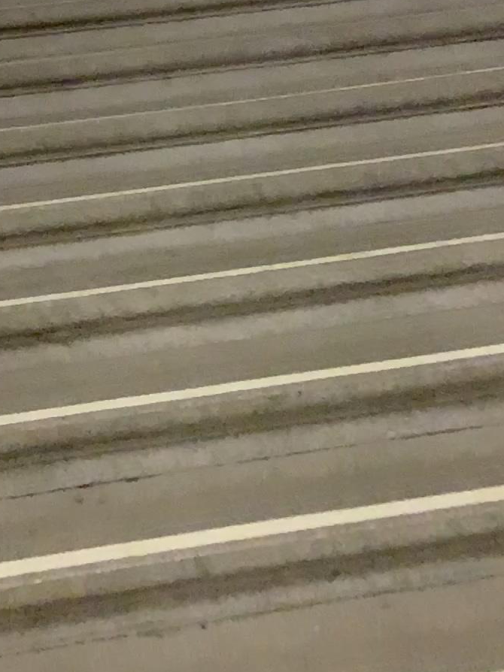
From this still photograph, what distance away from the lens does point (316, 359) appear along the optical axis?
249cm

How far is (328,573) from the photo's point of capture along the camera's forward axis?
2.09m

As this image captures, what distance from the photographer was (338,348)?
251 cm

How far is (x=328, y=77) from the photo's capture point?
3.37 meters

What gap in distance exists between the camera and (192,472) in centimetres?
227

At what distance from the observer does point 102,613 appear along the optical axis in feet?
6.71

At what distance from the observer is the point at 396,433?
7.61 feet

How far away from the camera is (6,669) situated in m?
1.98
